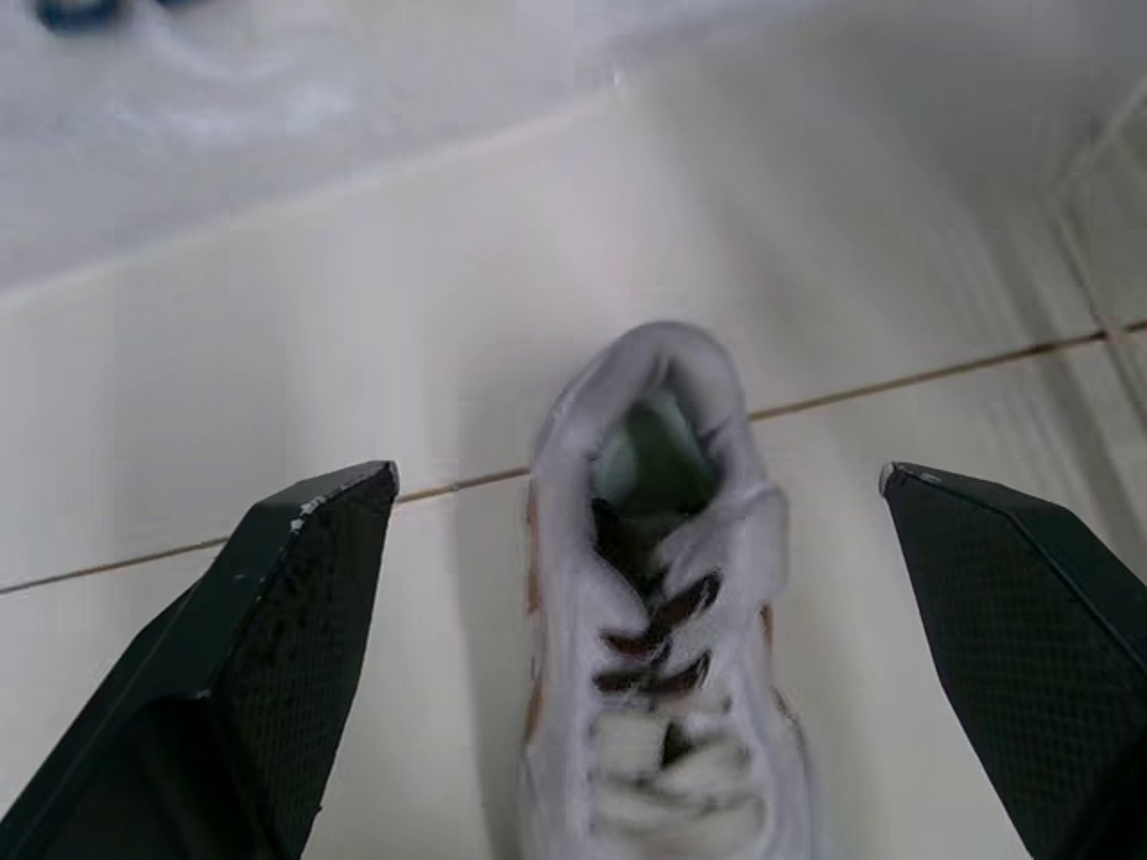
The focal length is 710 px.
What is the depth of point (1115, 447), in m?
0.191
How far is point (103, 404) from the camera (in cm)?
22.5
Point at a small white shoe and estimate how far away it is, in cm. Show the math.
Location: (664, 753)
Endpoints: (529, 591), (778, 591)
Size in the image = 778 - 529 = 249 px
Real size ≈ 5.4 cm
Depth = focal length × real size / size in the image = 710 × 5.4 / 249 = 15.4 cm
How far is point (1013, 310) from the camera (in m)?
0.207
